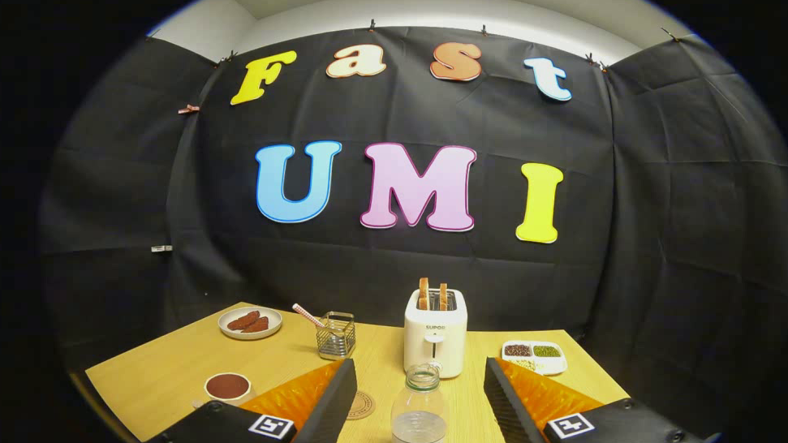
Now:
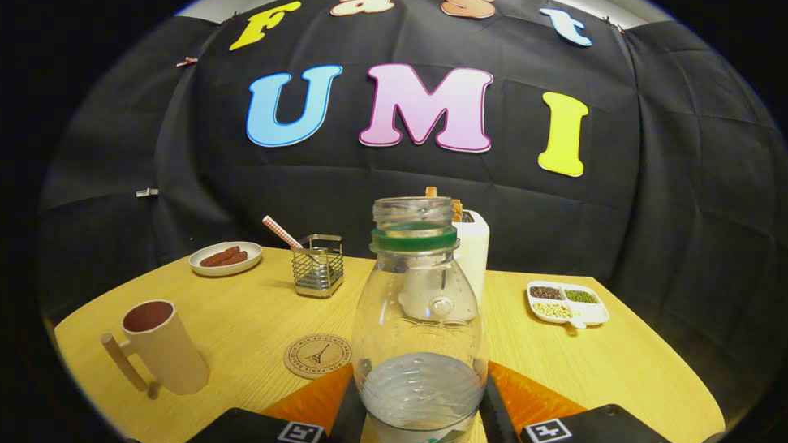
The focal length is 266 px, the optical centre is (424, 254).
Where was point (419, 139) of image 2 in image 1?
[412, 221]
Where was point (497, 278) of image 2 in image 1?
[479, 338]
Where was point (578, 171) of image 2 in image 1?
[552, 238]
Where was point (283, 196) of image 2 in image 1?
[295, 267]
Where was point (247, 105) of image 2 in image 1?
[256, 176]
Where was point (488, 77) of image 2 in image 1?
[472, 154]
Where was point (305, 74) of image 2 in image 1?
[307, 148]
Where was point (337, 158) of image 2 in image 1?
[341, 237]
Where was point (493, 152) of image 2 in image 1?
[476, 229]
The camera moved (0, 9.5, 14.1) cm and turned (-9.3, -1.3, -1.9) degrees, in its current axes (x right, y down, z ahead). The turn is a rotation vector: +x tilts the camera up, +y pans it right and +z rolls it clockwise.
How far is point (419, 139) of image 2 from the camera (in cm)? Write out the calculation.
In image 1: (412, 221)
Lens distortion: too large to triangulate
Estimated depth: about 63.3 cm
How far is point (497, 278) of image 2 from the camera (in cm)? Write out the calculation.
In image 1: (479, 338)
Lens distortion: too large to triangulate
Estimated depth: about 58.5 cm
